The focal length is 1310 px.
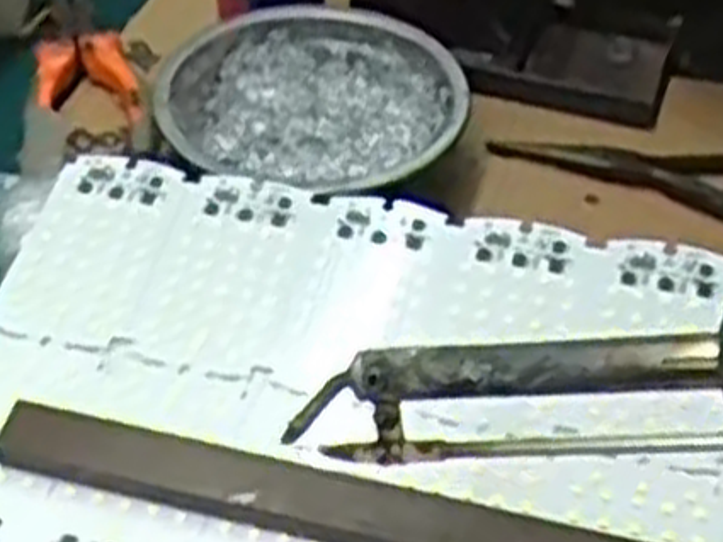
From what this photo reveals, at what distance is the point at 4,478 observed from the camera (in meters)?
0.392

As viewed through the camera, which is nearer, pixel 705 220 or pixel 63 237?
pixel 63 237

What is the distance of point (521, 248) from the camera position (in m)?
0.456

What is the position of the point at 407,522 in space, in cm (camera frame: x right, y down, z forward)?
(1.3, 7.2, 37.6)

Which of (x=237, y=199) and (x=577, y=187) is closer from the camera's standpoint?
(x=237, y=199)

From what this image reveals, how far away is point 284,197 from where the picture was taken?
1.544 ft

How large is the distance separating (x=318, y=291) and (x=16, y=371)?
0.345ft

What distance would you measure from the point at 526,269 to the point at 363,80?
0.155m

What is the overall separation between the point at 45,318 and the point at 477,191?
0.214 meters

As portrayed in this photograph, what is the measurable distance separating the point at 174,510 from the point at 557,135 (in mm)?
278

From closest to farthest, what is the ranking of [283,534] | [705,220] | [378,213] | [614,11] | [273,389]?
[283,534] < [273,389] < [378,213] < [705,220] < [614,11]

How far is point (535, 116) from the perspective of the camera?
59.1 centimetres

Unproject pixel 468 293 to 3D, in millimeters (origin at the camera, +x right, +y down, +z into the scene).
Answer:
(36, 8, 447)

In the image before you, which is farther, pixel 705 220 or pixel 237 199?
pixel 705 220

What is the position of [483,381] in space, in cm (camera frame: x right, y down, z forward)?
(2.8, 2.5, 30.3)

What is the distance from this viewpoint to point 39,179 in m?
0.520

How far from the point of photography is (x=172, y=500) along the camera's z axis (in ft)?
1.271

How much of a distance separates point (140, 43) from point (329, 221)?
0.196 metres

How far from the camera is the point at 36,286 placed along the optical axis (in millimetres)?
447

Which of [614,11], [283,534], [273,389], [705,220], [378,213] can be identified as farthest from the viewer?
[614,11]

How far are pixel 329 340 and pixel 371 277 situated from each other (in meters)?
0.030

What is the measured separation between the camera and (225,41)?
1.835 ft

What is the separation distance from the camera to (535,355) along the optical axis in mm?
298
